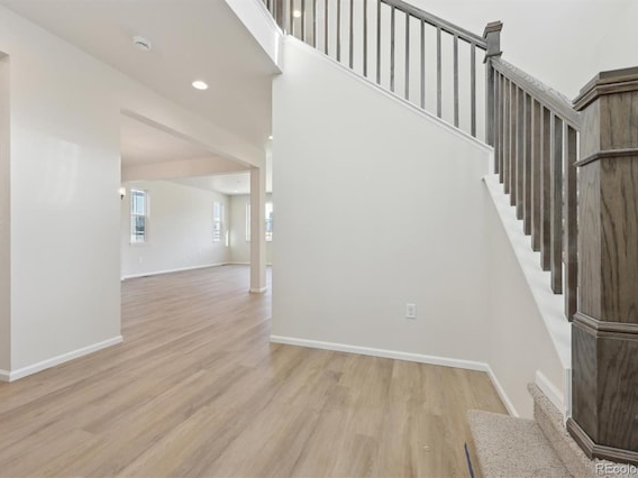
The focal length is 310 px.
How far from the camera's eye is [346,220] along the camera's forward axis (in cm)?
260

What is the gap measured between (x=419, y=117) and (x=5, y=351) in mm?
3385

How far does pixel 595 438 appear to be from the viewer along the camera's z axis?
808 millimetres

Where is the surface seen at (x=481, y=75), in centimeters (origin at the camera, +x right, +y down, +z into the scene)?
(163, -164, 314)

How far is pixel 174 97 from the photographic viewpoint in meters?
3.25

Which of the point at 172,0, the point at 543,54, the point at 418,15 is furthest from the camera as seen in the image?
the point at 543,54

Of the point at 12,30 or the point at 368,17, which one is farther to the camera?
the point at 368,17

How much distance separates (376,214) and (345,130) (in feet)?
2.53

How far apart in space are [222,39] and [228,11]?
31 centimetres

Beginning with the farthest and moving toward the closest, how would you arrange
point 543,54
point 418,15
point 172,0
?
point 543,54 > point 418,15 > point 172,0

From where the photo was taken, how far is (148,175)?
6.28m

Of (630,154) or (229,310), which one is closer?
(630,154)

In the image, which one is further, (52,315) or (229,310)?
(229,310)

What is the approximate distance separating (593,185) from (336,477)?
53.0 inches

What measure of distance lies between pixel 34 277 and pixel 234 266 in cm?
800

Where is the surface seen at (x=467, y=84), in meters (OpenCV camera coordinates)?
(1.53, -1.59, 3.22)

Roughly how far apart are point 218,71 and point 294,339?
2.51 meters

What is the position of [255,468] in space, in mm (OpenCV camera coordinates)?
(-267, 960, 1271)

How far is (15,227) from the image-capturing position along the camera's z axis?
1.98m

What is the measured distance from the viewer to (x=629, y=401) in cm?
79

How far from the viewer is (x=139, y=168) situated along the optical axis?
6361mm

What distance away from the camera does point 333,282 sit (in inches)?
103

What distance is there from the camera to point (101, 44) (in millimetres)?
2313
